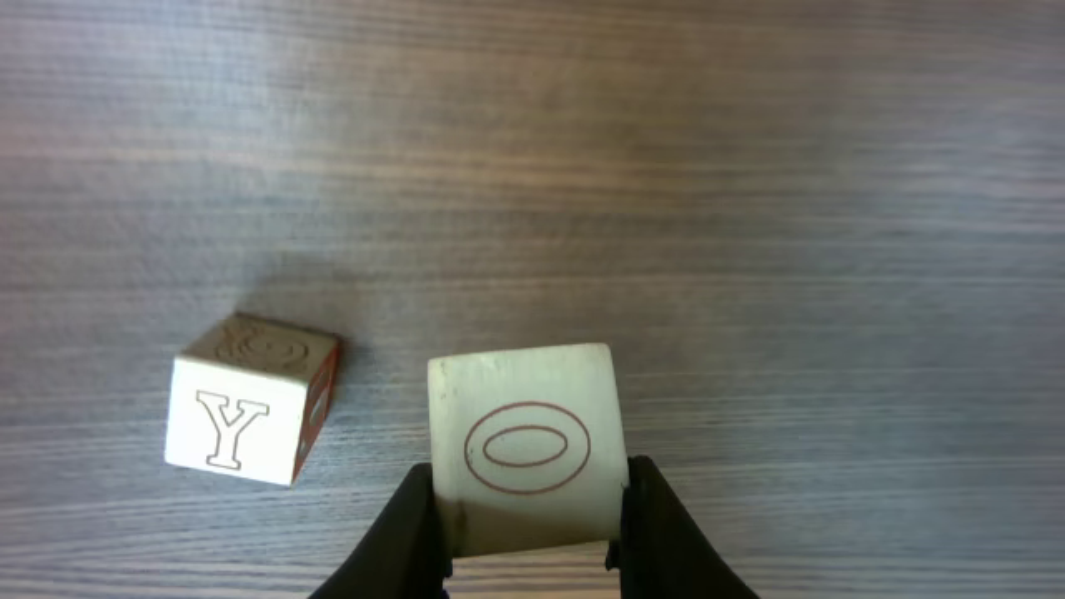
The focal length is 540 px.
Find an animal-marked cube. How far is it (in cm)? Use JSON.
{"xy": [257, 368], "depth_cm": 12.7}
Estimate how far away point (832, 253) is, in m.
0.16
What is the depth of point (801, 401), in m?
0.17
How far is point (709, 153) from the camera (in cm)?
14.7
